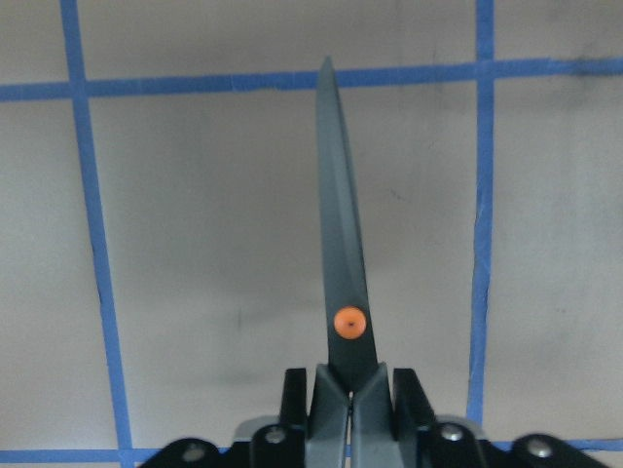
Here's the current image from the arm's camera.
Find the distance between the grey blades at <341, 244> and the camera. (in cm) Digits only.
14.4

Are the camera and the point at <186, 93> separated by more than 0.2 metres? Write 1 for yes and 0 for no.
1

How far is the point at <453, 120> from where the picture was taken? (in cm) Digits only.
27.7

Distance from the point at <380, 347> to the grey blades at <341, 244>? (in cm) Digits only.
17.8

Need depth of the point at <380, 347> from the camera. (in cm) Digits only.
30.3

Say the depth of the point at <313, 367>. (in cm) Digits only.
30.6

